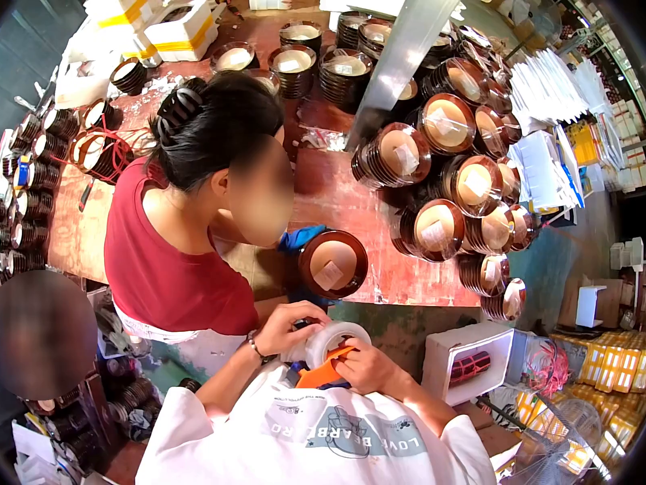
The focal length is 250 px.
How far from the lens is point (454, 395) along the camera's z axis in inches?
52.31

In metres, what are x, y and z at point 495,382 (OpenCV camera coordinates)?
(1.280, 1.012, 1.272)

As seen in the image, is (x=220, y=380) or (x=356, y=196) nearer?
(x=220, y=380)

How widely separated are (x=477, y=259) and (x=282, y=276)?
67.6 centimetres

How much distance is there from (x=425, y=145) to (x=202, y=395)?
79.8 cm

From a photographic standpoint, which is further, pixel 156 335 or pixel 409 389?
pixel 156 335

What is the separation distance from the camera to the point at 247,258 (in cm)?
81.7

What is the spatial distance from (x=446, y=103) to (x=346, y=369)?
697mm

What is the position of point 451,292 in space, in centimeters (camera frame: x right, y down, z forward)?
(50.3, 19.4, 86.6)

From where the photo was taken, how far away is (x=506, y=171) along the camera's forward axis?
0.635m

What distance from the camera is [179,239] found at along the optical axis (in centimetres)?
33.3

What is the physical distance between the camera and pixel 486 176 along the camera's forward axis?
1.811 feet

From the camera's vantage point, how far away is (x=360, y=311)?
1.540 m

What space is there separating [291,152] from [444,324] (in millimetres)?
1583

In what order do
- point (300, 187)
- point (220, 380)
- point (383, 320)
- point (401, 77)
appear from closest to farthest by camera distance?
1. point (220, 380)
2. point (401, 77)
3. point (300, 187)
4. point (383, 320)

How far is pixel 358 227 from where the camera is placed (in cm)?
82.7

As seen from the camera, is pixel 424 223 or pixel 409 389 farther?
pixel 424 223

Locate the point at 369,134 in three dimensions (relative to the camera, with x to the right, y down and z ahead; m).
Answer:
(0.146, -0.332, 0.707)

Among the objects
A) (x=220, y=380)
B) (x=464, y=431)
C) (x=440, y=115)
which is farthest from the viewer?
(x=440, y=115)

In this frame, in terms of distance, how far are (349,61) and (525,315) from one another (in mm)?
2628

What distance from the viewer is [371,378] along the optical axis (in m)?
0.391

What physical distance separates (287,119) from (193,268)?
73.0 cm

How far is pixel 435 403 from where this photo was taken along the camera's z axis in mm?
404
